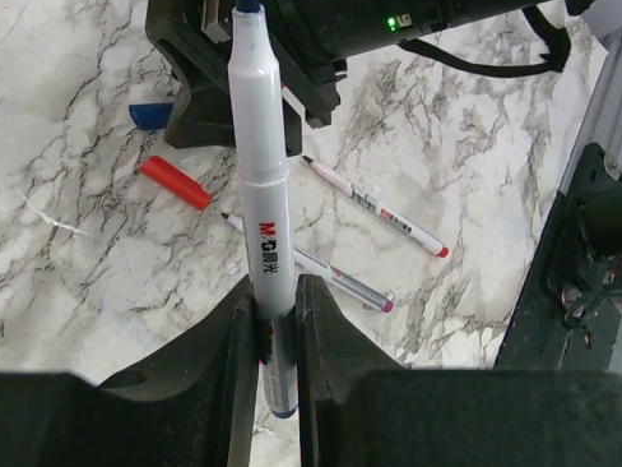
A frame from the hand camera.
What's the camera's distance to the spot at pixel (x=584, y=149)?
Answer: It's 52.2cm away.
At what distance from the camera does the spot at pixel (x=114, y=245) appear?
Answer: I'd estimate 26.3cm.
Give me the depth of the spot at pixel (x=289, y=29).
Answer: Roughly 18.4cm.
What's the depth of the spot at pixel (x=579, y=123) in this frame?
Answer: About 53.8cm from the camera.
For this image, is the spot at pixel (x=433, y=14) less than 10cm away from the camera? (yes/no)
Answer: No
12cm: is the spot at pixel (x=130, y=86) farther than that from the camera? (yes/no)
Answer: Yes
